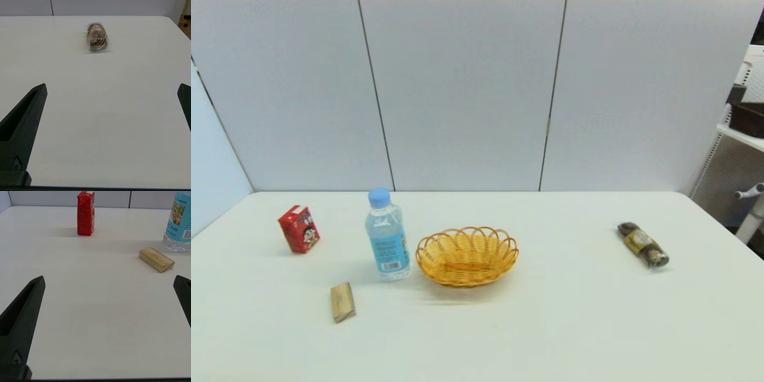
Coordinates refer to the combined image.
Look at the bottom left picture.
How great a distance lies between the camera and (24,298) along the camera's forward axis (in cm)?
9.7

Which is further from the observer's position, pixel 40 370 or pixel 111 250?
pixel 111 250

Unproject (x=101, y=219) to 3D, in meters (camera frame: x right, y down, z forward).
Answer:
(0.017, -0.196, 0.504)

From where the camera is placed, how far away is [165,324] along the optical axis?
0.695ft

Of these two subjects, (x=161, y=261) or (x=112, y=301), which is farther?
(x=161, y=261)

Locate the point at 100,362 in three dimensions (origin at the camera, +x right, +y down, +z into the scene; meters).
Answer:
(0.005, 0.078, 0.175)

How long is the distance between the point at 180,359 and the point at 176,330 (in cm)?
3.7

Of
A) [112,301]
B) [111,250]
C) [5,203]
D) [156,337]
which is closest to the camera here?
[156,337]

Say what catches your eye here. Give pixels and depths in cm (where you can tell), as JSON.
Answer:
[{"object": "soda water", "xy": [185, 220]}, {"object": "wooden block", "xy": [156, 259], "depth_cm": 30.4}]

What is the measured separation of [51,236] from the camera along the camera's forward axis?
0.41 metres

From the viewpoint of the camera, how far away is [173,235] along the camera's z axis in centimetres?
34.7

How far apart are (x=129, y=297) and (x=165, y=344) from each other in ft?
0.27

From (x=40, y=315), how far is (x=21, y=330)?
15.1 cm

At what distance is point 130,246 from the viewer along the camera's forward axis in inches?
14.80

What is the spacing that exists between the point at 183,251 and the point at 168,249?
0.101 ft

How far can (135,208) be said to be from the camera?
0.60 meters

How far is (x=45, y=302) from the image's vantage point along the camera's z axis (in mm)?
242

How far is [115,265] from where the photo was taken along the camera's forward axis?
1.042 feet
